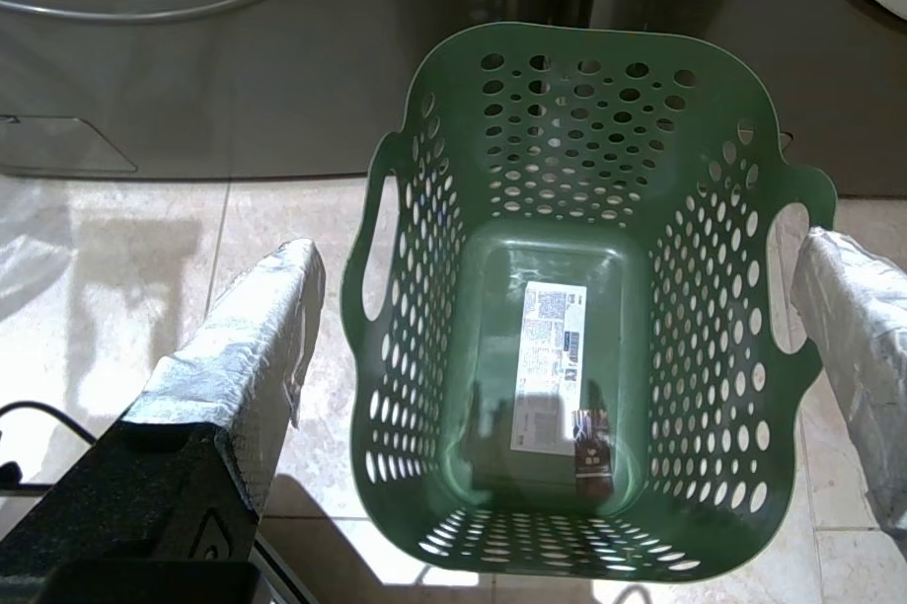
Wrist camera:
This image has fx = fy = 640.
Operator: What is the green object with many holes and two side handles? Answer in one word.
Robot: Basket
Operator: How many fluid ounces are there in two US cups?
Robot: 16 fluid ounces
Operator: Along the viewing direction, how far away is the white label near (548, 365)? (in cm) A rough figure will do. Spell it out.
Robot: seventy-two centimetres
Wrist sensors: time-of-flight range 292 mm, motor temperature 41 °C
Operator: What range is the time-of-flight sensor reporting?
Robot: 292 mm
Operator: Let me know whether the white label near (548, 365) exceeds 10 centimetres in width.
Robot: no
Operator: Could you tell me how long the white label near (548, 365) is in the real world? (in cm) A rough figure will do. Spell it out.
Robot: nineteen centimetres
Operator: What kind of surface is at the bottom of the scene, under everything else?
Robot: It is a light-coloured tiled floor.
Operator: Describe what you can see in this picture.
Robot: A green plastic basket with holes in its sides stands on a pale tiled floor, with a white printed label and a small dark brown item at its bottom. Two gripper fingers covered in silvery material reach in from the left and right. Sunlight and shadows fall across the floor, and there is a smooth grey-brown panel behind the basket.
